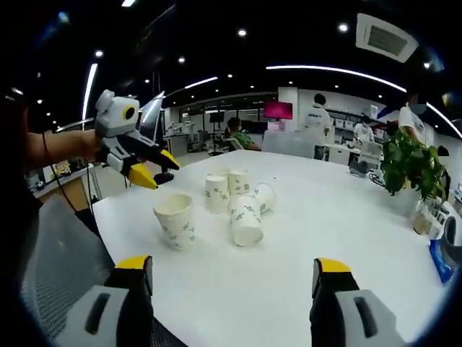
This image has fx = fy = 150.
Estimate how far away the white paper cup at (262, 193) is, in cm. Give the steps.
Actual size ≈ 6.6 cm
Edge pixels: (258, 184), (270, 208)
Size in pixels = √((270 - 258)² + (208 - 184)²) = 27 px
Depth = focal length · actual size / size in pixels = 150 · 6.6 / 27 = 36.7 cm
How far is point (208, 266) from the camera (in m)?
0.228
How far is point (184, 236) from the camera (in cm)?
24.7
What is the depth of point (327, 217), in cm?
34.0
